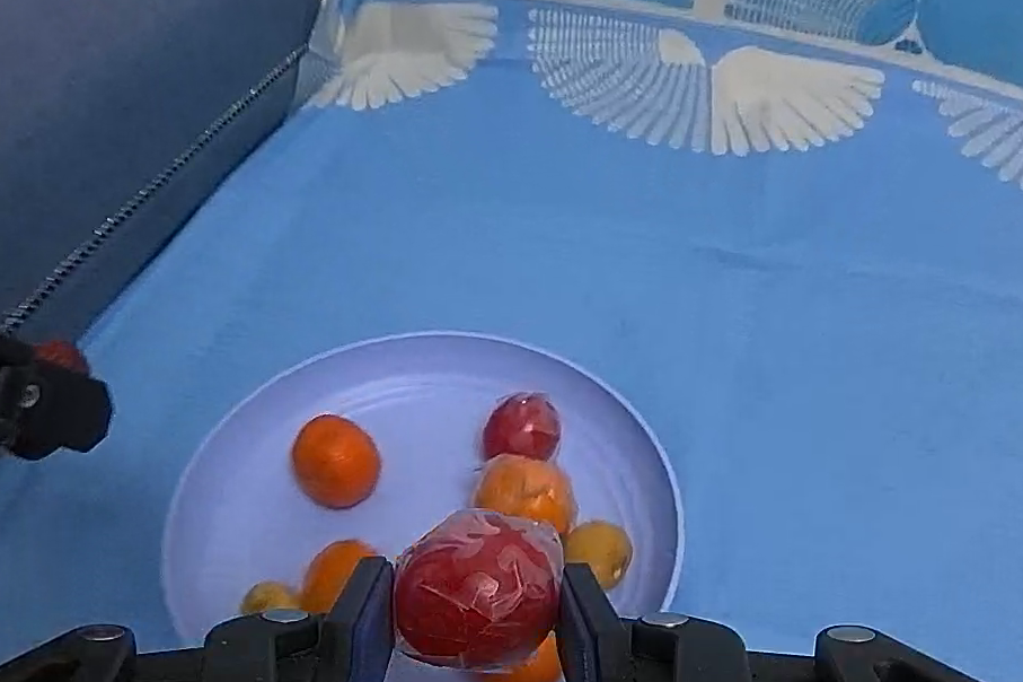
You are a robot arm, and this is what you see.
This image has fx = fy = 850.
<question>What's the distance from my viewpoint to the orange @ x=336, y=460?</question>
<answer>The depth is 32.5 centimetres.</answer>
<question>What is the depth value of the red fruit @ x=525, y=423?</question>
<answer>It's about 33.9 centimetres away.</answer>
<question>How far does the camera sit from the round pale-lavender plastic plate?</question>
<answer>About 33.1 centimetres.</answer>
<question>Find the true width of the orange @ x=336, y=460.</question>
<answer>Best guess: 3.8 centimetres.</answer>
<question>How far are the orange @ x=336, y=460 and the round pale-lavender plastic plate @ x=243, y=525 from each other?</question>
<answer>Around 5.0 centimetres, point to point.</answer>
